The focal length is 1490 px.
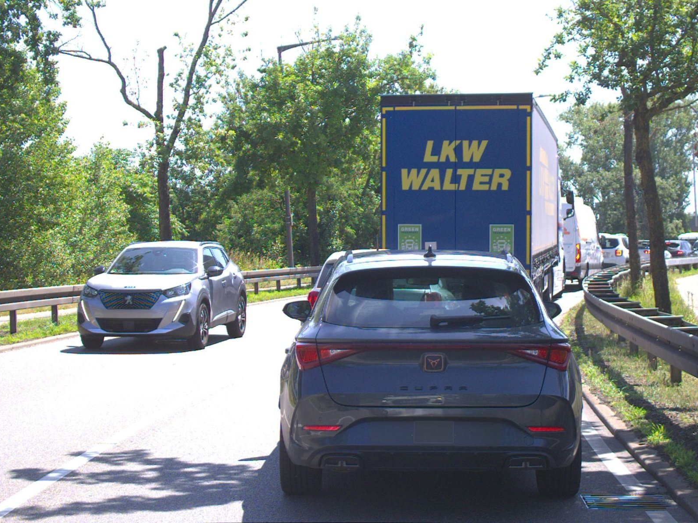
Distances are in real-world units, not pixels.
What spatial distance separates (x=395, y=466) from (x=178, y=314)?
1376 cm

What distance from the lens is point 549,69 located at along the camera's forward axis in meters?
21.4

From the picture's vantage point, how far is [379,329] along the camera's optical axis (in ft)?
26.0

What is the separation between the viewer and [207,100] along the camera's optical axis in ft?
115

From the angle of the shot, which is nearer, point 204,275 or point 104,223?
point 204,275

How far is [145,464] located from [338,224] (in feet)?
157

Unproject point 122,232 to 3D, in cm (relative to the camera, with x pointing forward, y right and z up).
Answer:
(4603, -700, 87)

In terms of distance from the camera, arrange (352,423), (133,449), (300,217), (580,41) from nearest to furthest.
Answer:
(352,423), (133,449), (580,41), (300,217)

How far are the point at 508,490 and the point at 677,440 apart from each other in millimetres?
2340

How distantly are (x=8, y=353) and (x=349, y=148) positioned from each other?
90.8 feet

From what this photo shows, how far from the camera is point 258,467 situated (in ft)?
32.7

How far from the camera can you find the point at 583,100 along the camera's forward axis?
2210 cm

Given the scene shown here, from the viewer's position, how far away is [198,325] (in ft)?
70.1

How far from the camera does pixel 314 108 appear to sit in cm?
4452

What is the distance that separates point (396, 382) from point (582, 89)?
15.0 metres

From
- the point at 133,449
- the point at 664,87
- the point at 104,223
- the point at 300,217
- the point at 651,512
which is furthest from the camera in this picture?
the point at 300,217

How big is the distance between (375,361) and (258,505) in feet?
4.64

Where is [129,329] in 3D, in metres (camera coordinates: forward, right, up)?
(21.38, -3.15, -0.97)

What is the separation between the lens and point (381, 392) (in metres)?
7.77

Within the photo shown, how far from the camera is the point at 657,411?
40.3 feet

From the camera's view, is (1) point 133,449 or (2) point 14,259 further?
(2) point 14,259

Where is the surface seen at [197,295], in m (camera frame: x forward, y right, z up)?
(21.39, -2.16, -0.48)

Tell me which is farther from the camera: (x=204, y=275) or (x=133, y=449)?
(x=204, y=275)
